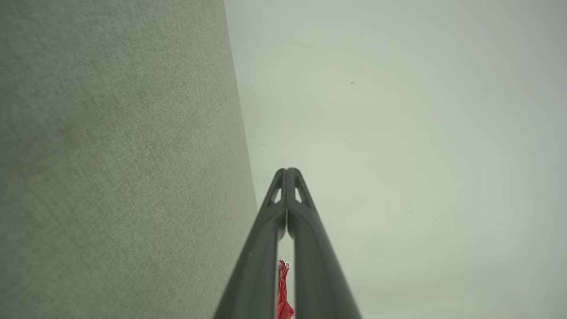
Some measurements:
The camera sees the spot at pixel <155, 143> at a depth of 19.2 cm.
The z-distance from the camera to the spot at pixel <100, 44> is 13.8 cm.
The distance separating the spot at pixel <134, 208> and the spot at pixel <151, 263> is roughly 5.6 cm.
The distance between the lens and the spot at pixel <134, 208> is 16.9 cm.
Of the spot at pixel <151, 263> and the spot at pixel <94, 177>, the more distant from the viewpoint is the spot at pixel <151, 263>.
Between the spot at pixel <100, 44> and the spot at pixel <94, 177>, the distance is 9.1 cm.
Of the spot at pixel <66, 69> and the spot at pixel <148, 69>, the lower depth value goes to the spot at pixel <66, 69>.
